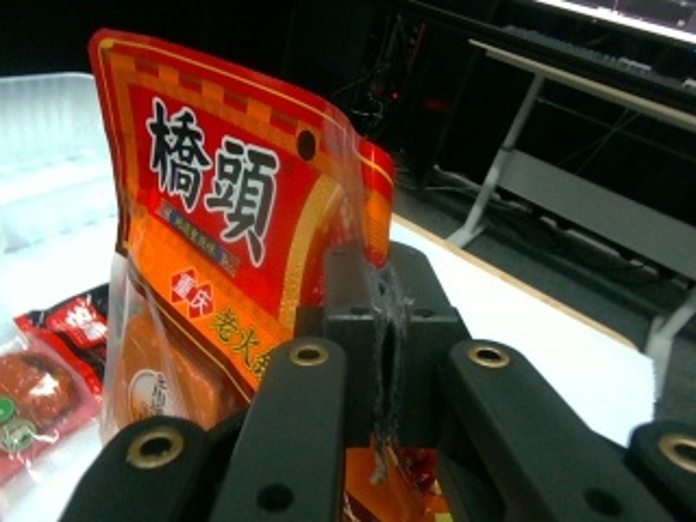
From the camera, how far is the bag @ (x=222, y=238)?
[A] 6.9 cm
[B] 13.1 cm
[B]
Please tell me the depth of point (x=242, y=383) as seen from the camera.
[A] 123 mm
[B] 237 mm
[A]
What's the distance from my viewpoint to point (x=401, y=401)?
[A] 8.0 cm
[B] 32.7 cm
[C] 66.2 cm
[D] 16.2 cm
[A]
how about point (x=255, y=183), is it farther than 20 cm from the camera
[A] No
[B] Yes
[A]
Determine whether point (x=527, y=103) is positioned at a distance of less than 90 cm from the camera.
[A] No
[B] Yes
[A]
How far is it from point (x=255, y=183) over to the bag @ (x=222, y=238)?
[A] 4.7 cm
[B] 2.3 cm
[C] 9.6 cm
[B]
